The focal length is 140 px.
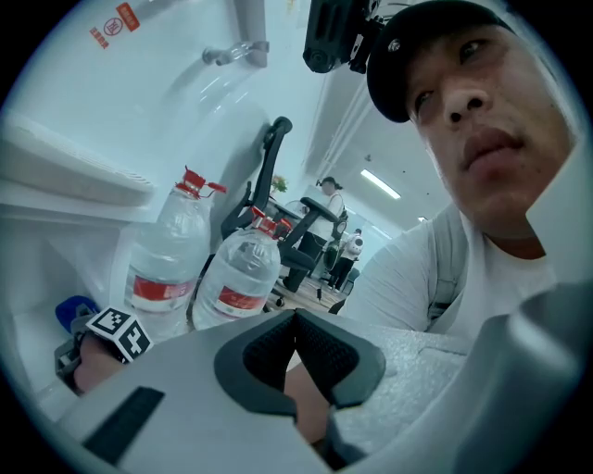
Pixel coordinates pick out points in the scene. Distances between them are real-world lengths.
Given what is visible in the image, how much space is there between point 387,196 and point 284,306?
14.005 feet

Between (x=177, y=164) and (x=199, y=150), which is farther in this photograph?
(x=199, y=150)

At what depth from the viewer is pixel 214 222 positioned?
84.8cm

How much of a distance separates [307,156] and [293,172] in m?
0.865

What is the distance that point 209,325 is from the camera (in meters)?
0.406

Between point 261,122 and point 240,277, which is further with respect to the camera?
point 261,122

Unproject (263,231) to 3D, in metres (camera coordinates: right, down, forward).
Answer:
(-0.126, -0.018, 0.521)

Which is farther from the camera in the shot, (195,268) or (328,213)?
(328,213)

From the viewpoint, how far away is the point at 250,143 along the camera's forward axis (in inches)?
30.28

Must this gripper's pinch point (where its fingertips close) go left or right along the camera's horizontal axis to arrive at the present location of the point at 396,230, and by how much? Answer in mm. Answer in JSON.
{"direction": "right", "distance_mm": 3461}

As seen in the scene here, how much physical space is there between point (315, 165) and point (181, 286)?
407.3 centimetres

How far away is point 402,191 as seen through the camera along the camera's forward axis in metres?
3.189

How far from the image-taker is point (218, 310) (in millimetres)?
414

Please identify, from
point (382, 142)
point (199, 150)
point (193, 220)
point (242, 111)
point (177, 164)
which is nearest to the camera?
point (193, 220)

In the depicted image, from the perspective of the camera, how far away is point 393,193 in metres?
3.147

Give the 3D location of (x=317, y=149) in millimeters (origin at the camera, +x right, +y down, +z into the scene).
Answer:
(491, -2090, 3007)

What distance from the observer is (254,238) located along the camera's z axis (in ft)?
1.564

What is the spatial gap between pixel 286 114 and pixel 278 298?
154.5cm

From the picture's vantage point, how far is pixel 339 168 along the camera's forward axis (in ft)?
11.835

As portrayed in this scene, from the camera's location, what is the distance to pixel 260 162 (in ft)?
3.468

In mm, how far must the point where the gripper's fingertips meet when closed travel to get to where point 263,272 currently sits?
383

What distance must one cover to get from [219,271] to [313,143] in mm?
3370

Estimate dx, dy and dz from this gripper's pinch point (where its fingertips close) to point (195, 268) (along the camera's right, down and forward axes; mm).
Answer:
(-289, 34, 226)

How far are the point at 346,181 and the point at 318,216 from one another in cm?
390.7

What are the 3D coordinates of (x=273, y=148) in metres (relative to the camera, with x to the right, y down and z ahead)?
(-0.119, -0.457, 0.648)

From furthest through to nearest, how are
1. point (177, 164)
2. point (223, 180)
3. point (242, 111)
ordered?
point (223, 180), point (242, 111), point (177, 164)

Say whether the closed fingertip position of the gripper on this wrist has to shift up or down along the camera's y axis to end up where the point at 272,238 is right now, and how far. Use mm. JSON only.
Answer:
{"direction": "up", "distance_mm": 47}
